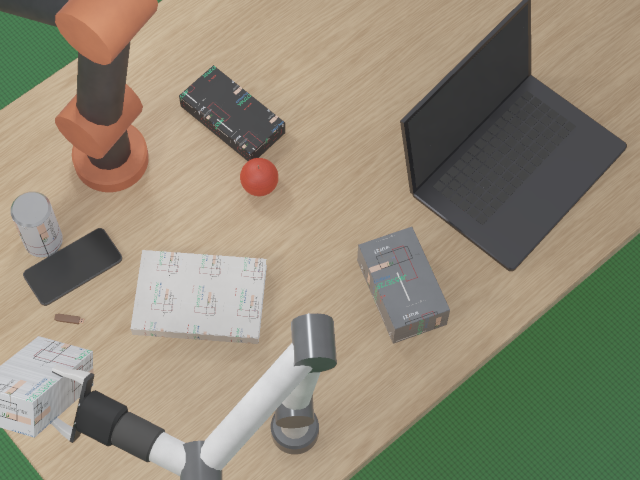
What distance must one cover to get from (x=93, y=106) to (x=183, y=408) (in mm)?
502

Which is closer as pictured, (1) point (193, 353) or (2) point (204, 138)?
(1) point (193, 353)

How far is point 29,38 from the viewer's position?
11.150ft

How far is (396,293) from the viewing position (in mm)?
2216

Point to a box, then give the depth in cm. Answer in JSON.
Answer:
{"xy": [38, 385], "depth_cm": 188.9}

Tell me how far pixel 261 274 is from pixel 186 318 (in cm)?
14.5

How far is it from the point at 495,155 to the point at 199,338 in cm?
60.9

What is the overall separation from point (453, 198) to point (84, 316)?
657 millimetres

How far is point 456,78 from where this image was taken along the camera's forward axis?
224.6cm

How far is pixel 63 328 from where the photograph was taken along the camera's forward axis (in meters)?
2.257

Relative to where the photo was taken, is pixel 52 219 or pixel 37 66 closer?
pixel 52 219

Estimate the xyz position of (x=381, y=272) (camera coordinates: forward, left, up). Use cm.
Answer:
(223.3, -10.0, -5.3)

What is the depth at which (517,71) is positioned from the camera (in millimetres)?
2411

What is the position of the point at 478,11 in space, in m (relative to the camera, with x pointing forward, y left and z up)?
(2.538, -0.294, 0.424)

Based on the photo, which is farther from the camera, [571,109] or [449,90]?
[571,109]

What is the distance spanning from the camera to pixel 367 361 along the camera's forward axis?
7.327 feet

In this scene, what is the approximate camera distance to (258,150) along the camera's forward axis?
7.796 ft

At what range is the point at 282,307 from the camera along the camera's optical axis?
7.463 ft
